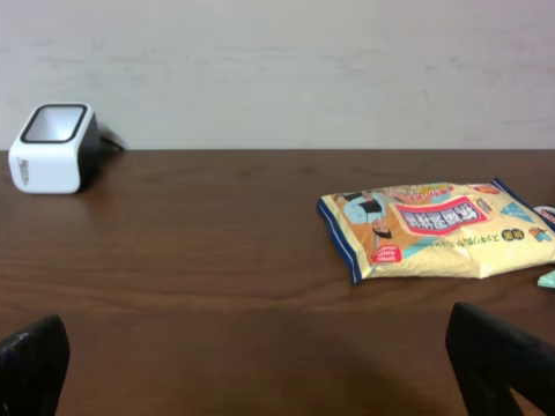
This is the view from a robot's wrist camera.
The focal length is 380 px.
the packet located at 448,227 offset left or right = right by 20 centimeters
the packet located at 448,227 depth value = 37 centimeters
